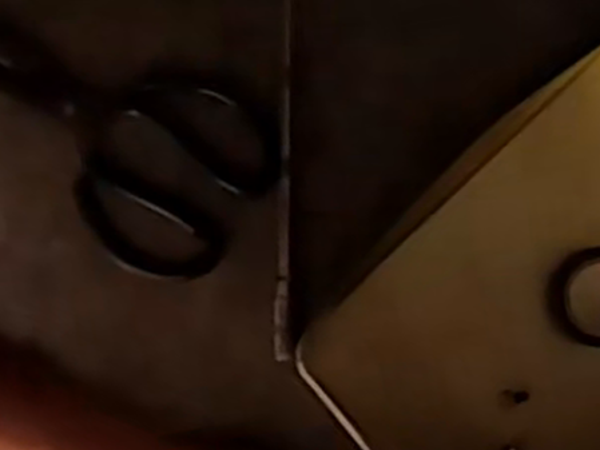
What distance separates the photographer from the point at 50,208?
693mm

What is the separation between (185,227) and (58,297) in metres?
0.089

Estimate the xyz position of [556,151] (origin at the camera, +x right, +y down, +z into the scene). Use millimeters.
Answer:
(171, -50, 697)

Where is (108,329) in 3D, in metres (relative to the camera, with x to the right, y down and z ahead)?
(-0.117, 0.066, 0.686)

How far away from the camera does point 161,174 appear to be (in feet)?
2.260

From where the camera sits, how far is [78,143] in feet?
2.277

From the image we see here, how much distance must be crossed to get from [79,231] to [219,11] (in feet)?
0.537

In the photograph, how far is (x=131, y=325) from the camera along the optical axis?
0.685m

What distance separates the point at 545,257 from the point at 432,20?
6.73 inches

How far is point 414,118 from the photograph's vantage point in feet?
2.261

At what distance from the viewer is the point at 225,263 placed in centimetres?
67.7

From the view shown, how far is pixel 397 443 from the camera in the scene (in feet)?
2.242

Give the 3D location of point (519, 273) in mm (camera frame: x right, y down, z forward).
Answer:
(143, 31, 680)

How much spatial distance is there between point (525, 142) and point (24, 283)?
0.330m

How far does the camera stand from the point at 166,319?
2.237 feet

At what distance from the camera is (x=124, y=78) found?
2.283ft

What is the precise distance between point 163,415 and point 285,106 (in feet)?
0.683
